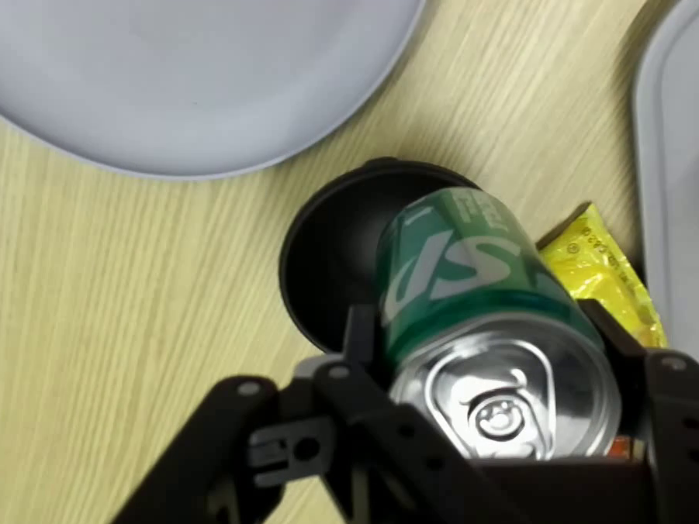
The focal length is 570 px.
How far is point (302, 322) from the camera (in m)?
0.303
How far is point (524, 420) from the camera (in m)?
0.139
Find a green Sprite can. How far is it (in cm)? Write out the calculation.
Position in the image: (493, 342)
Edges: (384, 336), (583, 314)
Size in pixels = √((583 − 384)² + (336 − 314)²) = 200 px
Actual size ≈ 4.9 cm
Distance from the camera = focal length × actual size ÷ size in pixels = 570 × 4.9 ÷ 200 = 14.0 cm
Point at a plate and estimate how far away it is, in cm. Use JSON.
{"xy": [173, 87], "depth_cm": 29.6}
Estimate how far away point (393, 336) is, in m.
0.143
